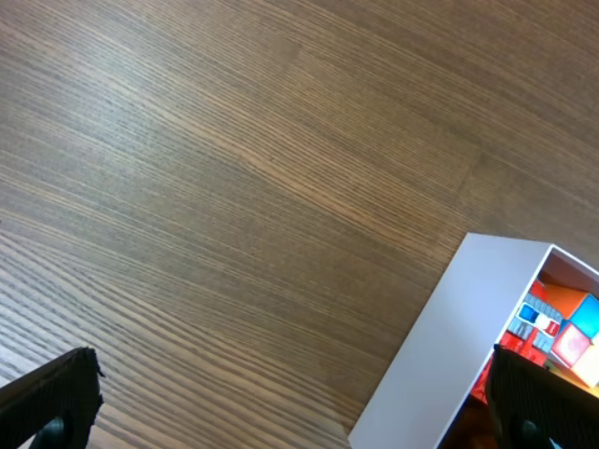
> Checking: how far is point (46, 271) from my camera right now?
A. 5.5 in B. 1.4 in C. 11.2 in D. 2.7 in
C
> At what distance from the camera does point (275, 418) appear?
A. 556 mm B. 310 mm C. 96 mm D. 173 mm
B
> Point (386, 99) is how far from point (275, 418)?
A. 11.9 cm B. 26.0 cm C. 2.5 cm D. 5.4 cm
B
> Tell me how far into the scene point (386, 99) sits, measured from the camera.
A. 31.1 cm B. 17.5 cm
A
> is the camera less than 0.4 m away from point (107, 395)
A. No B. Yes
B
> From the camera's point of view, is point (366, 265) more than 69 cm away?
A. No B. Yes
A
